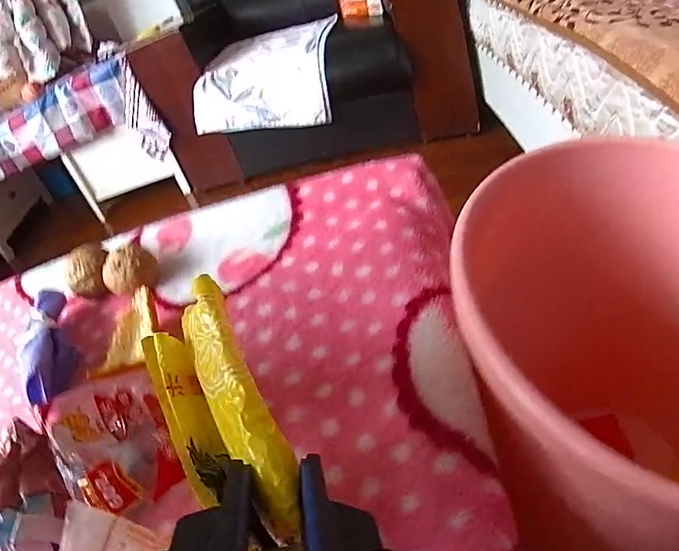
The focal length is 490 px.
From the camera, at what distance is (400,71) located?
1213 mm

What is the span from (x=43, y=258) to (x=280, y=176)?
3.129 feet

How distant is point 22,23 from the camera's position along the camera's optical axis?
126.2 centimetres

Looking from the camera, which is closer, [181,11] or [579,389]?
[579,389]

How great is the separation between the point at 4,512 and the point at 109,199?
5.657ft

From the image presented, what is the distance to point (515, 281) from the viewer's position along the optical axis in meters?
0.246

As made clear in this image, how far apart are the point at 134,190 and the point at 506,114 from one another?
4.376ft

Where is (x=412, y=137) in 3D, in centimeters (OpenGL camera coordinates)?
(21.6, 40.2, -136.3)

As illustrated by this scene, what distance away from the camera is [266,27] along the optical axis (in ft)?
4.914

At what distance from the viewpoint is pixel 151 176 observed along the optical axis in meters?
1.520

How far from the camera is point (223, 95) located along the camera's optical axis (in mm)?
1234

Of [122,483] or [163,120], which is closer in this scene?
[122,483]

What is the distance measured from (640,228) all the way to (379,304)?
0.177 meters

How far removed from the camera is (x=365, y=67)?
1.206 m

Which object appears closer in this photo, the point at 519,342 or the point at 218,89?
the point at 519,342

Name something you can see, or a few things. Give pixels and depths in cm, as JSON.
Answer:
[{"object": "yellow wrapper", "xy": [227, 381], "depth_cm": 12.8}, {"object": "pink bin", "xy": [662, 271], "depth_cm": 26.4}, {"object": "red-and-white snack bag", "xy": [113, 443], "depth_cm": 17.8}]

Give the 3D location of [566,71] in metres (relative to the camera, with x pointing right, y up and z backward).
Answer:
(0.371, 0.339, -0.674)

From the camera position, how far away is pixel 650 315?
0.284 metres
